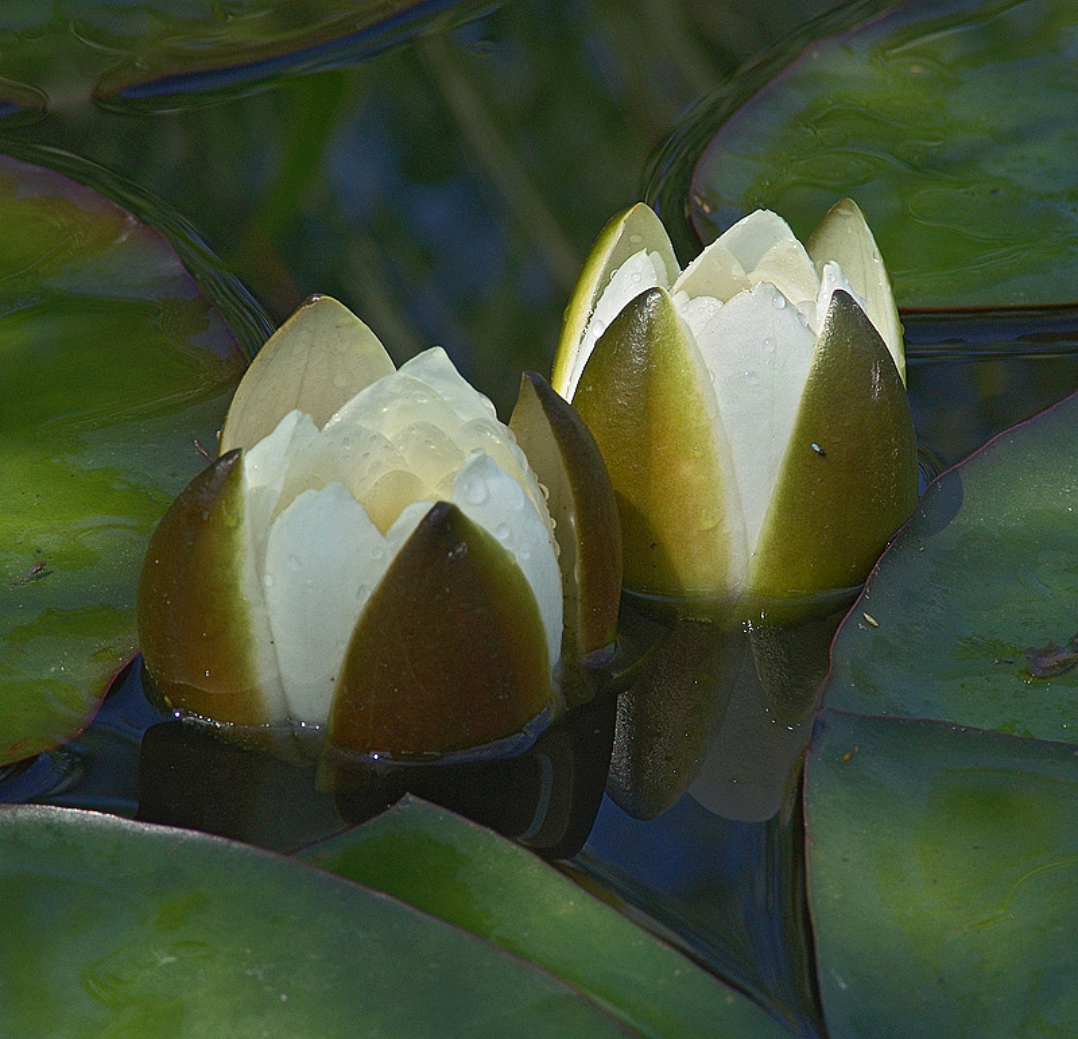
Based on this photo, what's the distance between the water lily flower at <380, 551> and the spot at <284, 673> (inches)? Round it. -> 1 inch
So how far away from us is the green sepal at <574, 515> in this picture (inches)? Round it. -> 10 inches
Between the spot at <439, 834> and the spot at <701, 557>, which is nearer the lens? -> The spot at <439, 834>
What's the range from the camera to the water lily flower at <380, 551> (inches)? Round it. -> 10 inches
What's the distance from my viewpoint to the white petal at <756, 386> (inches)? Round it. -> 11 inches
